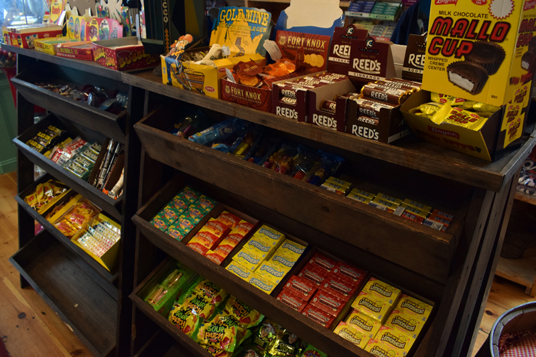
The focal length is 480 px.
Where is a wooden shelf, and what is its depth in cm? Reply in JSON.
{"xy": [311, 203], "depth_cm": 86.4}
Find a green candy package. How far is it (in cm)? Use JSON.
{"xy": [218, 335], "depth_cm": 112.6}
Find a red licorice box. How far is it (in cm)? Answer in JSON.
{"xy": [123, 54], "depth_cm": 113.4}
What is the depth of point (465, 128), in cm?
66.9
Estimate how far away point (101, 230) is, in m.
1.449
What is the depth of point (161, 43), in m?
1.097
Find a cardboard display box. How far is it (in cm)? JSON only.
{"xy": [460, 134], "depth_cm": 68.6}
